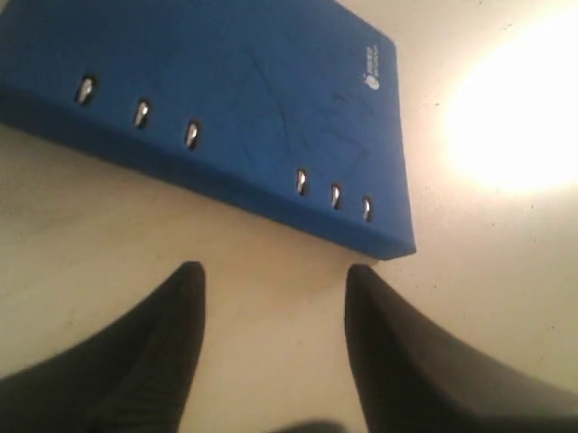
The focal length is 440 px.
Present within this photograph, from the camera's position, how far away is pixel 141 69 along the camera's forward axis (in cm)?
15.5

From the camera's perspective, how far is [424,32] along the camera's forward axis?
32.2 centimetres

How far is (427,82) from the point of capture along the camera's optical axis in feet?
0.992

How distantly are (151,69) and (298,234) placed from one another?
0.092m

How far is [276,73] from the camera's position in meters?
0.189

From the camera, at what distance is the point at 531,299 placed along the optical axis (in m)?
0.280

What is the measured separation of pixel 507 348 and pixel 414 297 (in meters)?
0.073

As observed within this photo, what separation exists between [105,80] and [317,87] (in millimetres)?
91

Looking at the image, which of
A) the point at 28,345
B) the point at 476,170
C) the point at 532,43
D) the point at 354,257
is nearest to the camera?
the point at 28,345

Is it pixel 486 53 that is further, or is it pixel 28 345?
pixel 486 53

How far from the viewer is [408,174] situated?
258 mm

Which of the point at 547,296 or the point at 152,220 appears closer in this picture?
the point at 152,220

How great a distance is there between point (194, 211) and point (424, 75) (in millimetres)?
200

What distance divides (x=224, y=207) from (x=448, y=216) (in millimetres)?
145

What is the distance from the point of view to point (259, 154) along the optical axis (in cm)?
16.9

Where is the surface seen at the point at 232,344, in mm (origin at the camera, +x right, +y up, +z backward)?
(-21, -56, -169)

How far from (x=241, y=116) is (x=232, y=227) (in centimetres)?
4.6

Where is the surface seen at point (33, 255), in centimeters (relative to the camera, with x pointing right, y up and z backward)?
(-8.3, -1.9, -14.7)

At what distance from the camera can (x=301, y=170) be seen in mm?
178

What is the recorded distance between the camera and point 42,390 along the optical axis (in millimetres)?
63

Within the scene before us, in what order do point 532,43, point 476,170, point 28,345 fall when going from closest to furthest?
point 28,345 → point 476,170 → point 532,43

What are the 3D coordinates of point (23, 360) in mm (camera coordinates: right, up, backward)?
(-80, -49, -135)

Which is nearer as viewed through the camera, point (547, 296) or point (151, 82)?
point (151, 82)
